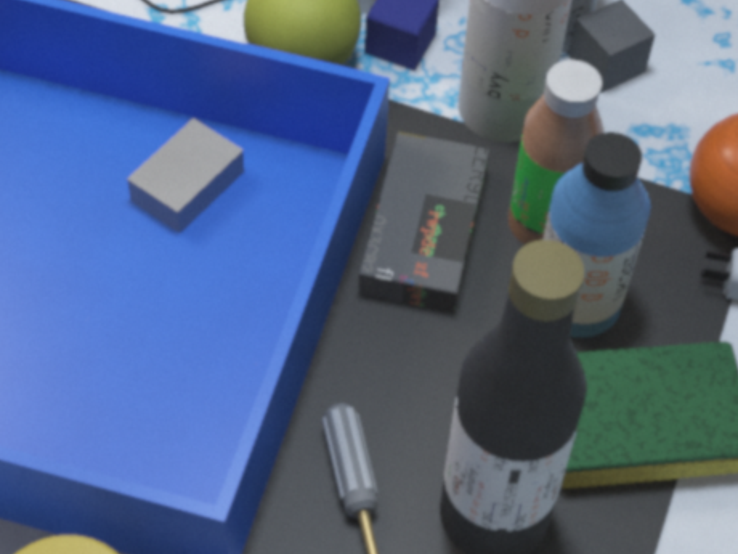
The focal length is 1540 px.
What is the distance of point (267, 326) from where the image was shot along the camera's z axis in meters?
0.896

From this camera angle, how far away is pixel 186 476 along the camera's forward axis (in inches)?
33.06

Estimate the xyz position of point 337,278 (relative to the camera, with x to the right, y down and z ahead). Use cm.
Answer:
(-1.8, 0.1, 90.7)

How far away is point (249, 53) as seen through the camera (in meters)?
0.920

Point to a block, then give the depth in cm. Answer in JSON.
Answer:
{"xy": [401, 26], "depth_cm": 98.9}

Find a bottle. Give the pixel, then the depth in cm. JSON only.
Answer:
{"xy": [517, 413], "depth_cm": 69.8}

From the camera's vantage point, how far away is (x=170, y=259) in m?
0.921

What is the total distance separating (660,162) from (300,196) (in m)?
0.230

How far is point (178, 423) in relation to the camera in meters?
0.858

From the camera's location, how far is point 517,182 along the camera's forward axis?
0.910 metres

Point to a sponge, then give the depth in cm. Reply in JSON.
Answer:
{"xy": [661, 416], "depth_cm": 84.5}

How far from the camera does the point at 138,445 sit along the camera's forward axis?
849mm

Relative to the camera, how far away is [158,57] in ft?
3.105

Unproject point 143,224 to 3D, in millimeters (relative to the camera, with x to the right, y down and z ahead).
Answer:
(-137, -32, 935)

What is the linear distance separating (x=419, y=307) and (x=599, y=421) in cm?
13.3

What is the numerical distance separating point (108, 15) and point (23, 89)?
9.5 centimetres
